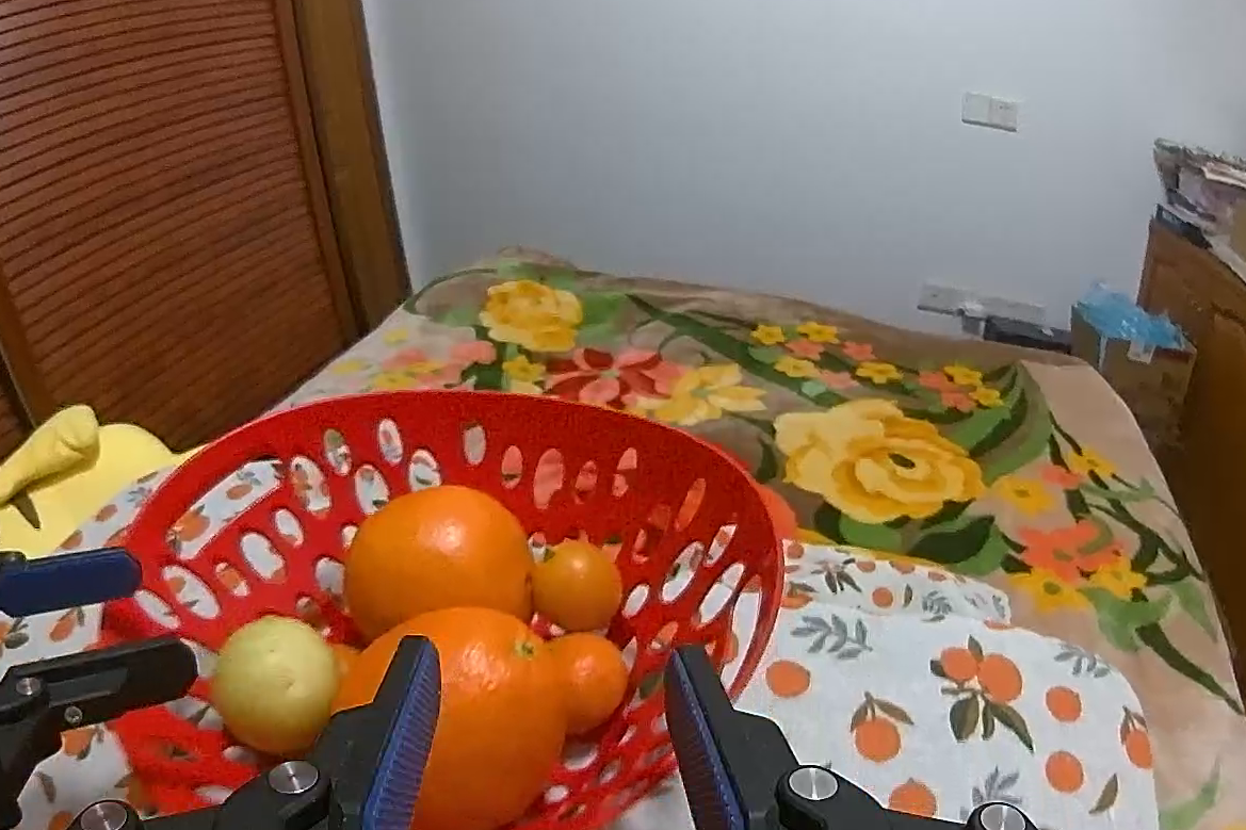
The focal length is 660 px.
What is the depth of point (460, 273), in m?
1.324
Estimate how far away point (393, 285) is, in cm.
227.0
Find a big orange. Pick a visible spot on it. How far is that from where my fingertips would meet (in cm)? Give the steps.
Where the fingertips would meet: at (556, 667), depth ≈ 12.9 cm
Big orange: at (447, 546), depth ≈ 24.9 cm
Ahead = object depth − fingertip depth = 24.9 − 12.9 = 12.0 cm
Right of the fingertips ≈ -4.1 cm
Down from the fingertips ≈ -1.4 cm
Distance = √(ahead² + right² + down²) = √(12.0² + (-4.1)² + (-1.4)²) = 12.8 cm
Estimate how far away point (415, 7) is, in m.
1.750
